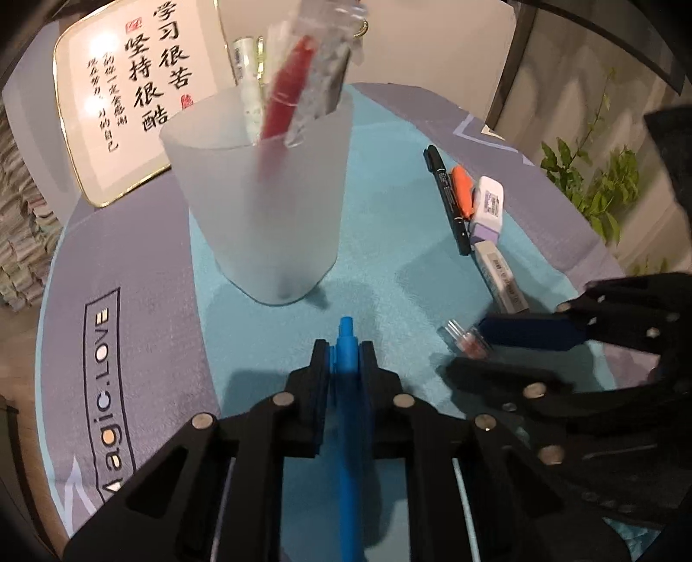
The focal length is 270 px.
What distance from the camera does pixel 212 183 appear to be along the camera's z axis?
0.229ft

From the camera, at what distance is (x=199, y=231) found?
164 mm

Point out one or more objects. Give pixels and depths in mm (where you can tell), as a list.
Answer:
- gold-rimmed calligraphy plaque (129, 87)
- blue pen (348, 432): 97 mm
- frosted pen cup (264, 207): 81 mm
- lavender mat (129, 268): 142 mm

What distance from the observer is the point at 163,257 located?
0.15 metres

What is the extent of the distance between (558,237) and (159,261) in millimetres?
335

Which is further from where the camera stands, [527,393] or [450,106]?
[450,106]

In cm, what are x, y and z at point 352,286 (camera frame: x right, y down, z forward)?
(0.3, 0.2, 14.9)

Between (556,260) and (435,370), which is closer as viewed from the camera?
(435,370)

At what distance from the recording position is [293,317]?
0.14m

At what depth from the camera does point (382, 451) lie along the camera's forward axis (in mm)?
65

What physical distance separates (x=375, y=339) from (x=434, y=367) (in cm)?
3.4

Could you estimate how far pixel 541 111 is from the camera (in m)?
0.52

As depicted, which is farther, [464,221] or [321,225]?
[464,221]

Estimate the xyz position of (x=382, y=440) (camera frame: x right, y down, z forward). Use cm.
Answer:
(1.0, 4.4, 6.5)

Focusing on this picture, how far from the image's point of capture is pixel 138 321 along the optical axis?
124 millimetres

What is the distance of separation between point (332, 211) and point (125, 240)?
17.5 centimetres

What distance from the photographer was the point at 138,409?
9.7 cm

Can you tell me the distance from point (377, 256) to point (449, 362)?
0.08 m
